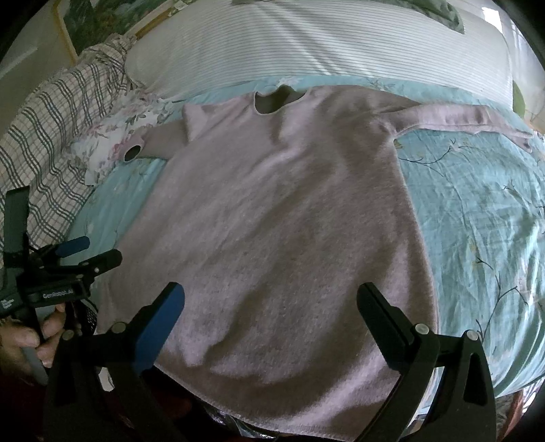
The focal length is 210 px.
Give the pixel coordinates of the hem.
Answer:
(272, 419)

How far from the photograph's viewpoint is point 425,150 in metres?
0.264

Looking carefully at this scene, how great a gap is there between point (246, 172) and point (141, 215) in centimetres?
20.0

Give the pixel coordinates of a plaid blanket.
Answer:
(50, 136)

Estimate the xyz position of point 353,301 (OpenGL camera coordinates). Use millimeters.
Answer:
(74, -73, -171)

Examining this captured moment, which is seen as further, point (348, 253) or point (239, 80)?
point (239, 80)

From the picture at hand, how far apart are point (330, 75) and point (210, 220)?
0.549 meters

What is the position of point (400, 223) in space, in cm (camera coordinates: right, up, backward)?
(14.2, -0.2, -20.2)

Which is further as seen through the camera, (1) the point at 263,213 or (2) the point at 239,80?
(2) the point at 239,80

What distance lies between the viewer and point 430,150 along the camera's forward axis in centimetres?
26.0

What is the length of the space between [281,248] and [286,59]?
0.572m

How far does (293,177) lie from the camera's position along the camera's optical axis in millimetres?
300

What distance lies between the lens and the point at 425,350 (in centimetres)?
4.9

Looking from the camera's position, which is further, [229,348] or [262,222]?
[262,222]

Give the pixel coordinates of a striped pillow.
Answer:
(323,43)

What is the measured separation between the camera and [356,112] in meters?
0.344

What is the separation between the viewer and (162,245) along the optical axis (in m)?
0.263

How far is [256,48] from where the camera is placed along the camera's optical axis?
0.472m

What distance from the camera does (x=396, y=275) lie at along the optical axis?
17.1cm

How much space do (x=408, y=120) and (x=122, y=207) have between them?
62.3 centimetres
